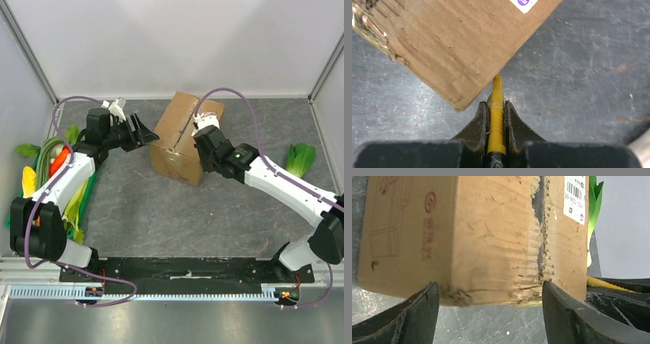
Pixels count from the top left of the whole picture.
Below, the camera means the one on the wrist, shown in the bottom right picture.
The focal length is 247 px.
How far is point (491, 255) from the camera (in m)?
0.167
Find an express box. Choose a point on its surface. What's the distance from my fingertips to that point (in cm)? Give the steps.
Where the fingertips would meet: at (489, 287), depth: about 14.9 cm
Express box: at (489, 198), depth: about 17.0 cm
Ahead = object depth - fingertip depth = 17.0 - 14.9 = 2.1 cm
Right of the fingertips: about 0.0 cm
Down from the fingertips: about -5.9 cm
Distance = sqrt(ahead^2 + right^2 + down^2) = sqrt(2.1^2 + 0.0^2 + (-5.9)^2) = 6.3 cm
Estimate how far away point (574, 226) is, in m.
0.258
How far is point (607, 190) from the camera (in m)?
0.742
